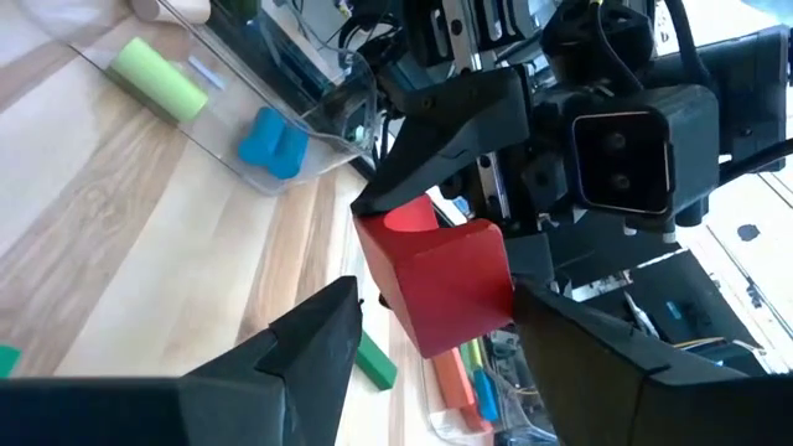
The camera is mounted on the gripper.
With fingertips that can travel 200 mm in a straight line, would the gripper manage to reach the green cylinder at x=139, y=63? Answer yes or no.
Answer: No.
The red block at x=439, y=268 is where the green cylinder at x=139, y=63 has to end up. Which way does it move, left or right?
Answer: Right.
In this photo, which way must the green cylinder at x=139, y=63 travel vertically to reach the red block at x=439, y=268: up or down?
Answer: Down.
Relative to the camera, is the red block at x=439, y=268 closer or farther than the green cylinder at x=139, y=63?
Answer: Closer.
